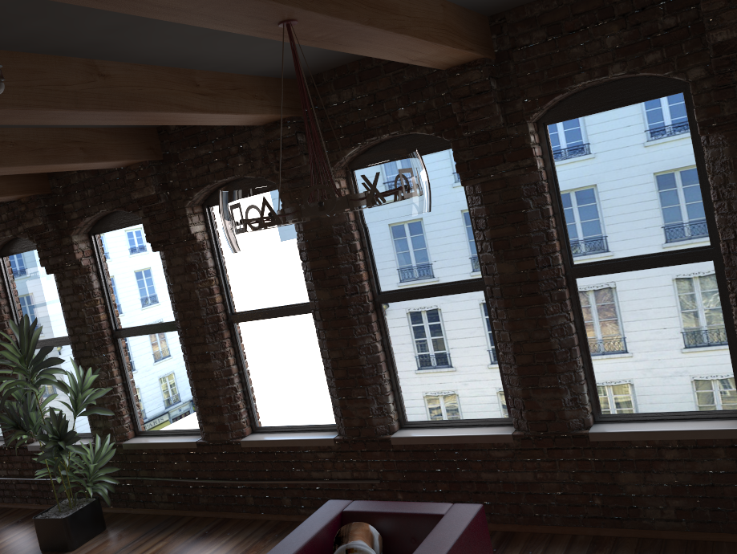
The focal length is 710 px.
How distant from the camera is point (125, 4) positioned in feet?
6.98

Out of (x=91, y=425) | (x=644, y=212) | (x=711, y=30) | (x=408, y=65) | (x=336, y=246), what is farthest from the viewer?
(x=91, y=425)

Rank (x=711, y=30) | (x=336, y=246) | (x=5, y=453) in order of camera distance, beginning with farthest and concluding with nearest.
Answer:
(x=5, y=453) > (x=336, y=246) > (x=711, y=30)

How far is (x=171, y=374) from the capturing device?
21.6 feet

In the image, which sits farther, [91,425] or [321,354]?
[91,425]

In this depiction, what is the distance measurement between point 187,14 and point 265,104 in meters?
2.41

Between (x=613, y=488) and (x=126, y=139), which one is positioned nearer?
(x=613, y=488)

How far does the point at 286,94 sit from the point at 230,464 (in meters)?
3.20

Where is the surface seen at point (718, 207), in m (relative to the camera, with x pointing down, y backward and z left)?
(-0.40, -4.02, -2.00)

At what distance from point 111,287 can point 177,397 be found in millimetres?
1229

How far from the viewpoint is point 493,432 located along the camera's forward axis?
4.95 m

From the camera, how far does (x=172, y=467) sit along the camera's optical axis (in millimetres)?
6544

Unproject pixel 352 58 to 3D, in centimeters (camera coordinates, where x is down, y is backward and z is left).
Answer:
(-148, -475, 11)

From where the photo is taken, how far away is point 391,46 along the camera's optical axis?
3.44 metres

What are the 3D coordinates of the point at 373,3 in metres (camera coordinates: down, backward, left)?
(-1.18, -3.04, -0.02)

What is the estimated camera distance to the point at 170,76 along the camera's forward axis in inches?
157

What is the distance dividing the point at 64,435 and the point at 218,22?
16.1 ft

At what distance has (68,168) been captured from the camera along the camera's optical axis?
5.27 metres

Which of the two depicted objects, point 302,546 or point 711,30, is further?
point 302,546

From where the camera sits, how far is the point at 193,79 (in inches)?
164

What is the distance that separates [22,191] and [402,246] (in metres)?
3.58

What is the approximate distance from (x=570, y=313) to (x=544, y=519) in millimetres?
1429

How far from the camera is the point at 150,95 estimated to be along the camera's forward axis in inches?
152
